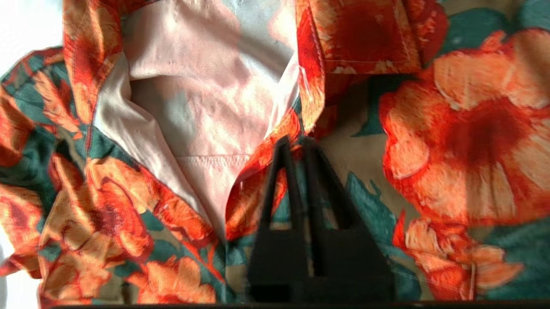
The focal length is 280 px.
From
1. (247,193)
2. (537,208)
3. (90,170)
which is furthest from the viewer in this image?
(90,170)

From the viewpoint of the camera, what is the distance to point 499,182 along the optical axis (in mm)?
145

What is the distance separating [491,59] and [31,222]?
413 mm

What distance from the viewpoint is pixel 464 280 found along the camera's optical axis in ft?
0.529

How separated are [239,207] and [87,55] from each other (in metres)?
0.159

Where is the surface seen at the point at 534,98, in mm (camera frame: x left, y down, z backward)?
(-125, -26, -133)

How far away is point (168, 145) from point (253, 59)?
0.097m

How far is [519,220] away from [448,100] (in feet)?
0.243

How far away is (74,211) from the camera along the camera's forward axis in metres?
0.272

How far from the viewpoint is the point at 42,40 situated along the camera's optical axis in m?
0.254

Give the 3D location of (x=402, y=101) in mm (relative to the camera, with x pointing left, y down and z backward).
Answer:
(-71, -29, -156)

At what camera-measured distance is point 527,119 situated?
13.5 centimetres

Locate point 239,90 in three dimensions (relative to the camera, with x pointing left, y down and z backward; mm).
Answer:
(27, -44, -199)

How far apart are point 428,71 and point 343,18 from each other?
0.185ft

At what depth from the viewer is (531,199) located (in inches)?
5.56

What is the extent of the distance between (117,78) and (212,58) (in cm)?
7.6

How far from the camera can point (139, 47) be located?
0.212m

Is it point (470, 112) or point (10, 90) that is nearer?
point (470, 112)

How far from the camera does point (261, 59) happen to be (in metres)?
0.187

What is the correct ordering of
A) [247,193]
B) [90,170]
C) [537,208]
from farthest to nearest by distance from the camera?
[90,170], [247,193], [537,208]

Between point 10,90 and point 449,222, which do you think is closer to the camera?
point 449,222

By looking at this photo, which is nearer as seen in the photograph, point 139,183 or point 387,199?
point 387,199

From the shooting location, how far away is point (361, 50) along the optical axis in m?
0.143
